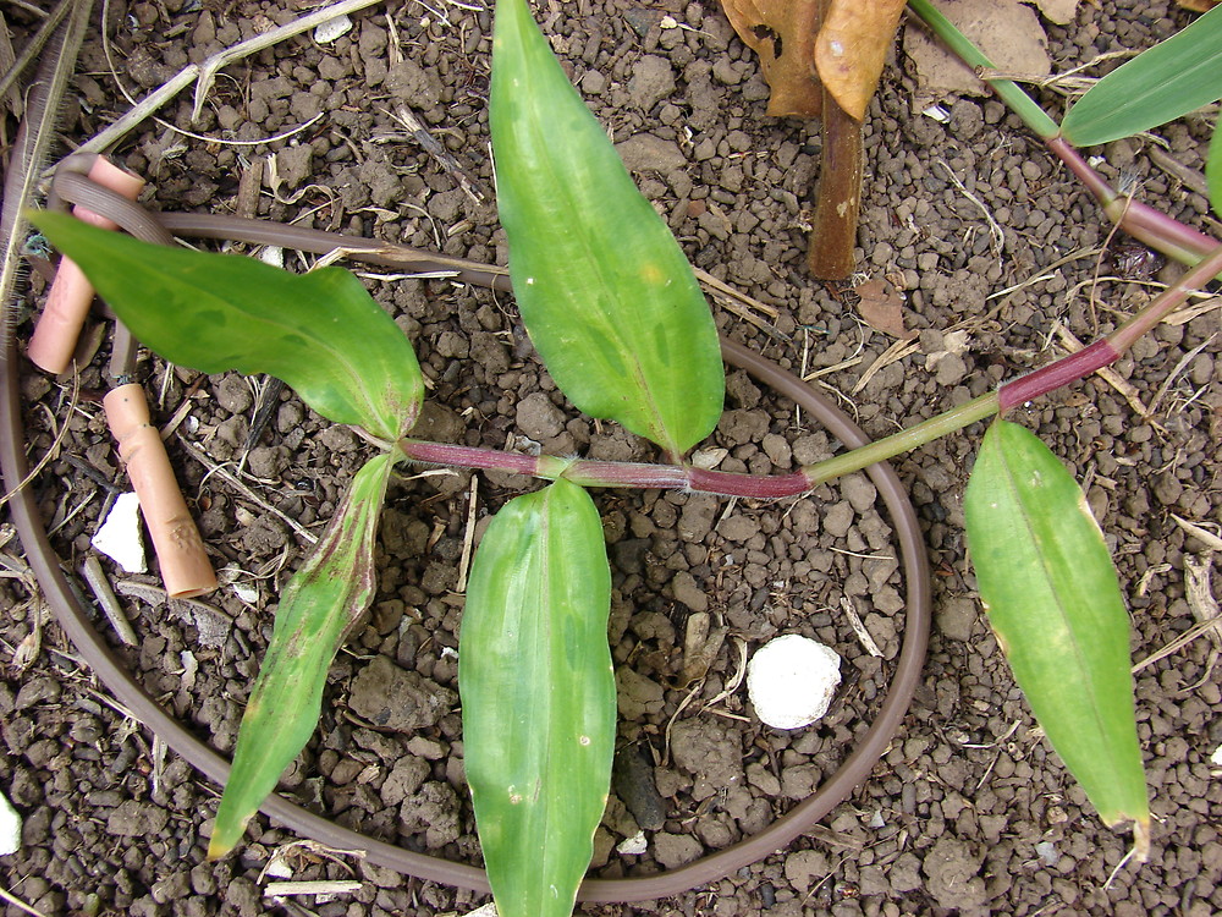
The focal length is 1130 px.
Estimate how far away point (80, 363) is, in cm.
17.2
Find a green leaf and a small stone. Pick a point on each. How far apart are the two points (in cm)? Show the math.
Green leaf: at (1058, 615), depth ≈ 14.9 cm
Small stone: at (398, 697), depth ≈ 16.8 cm
Difference in the image plane ≈ 9.1 cm
Depth difference = 16.8 - 14.9 = 1.9 cm
Total distance = sqrt(difference in the image plane^2 + depth difference^2) = sqrt(9.1^2 + 1.9^2) = 9.3 cm
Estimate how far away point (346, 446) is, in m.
0.170
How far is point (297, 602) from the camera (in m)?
0.151
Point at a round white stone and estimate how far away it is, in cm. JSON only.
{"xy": [792, 681], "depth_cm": 17.0}
